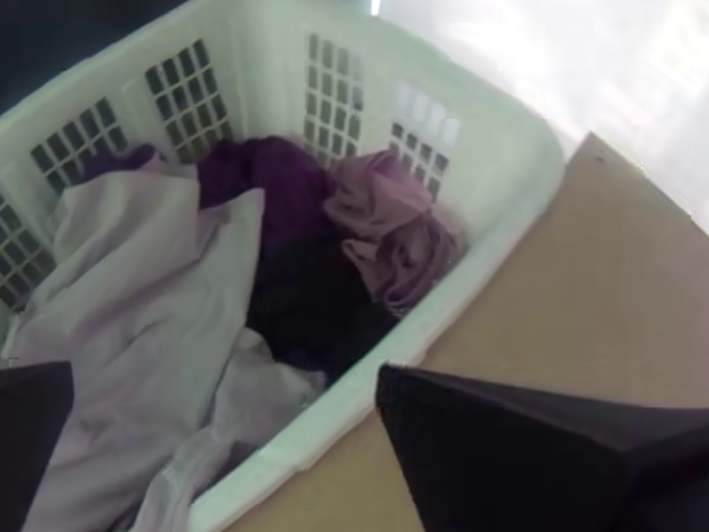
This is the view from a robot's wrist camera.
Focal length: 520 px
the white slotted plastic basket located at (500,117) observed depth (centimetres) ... 42
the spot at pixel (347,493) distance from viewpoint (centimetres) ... 28
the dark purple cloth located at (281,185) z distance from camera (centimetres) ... 55
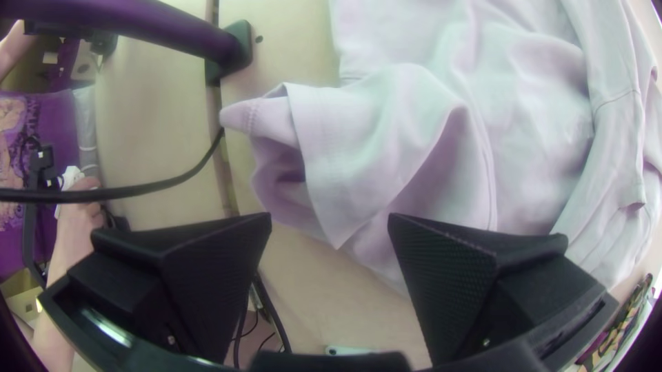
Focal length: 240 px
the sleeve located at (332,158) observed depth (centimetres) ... 11
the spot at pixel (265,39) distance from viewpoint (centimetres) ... 17
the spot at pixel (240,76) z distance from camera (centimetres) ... 18
